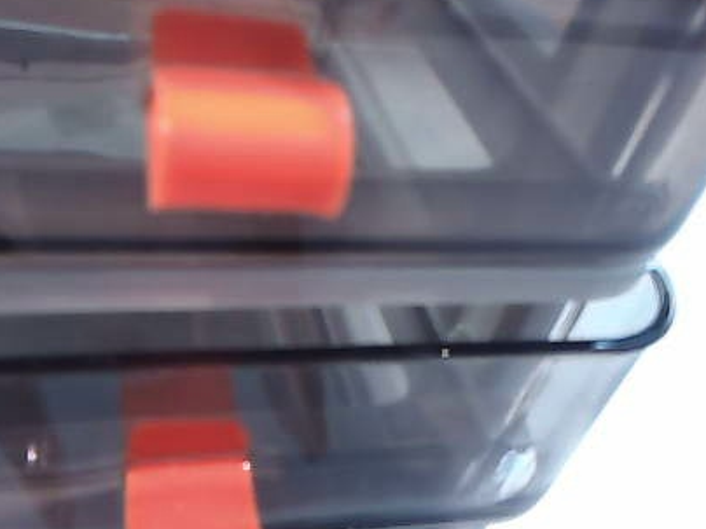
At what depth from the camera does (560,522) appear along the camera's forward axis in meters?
0.202

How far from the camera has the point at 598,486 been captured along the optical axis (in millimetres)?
214

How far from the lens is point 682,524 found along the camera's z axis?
0.210 meters

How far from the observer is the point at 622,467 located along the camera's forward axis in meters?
0.221
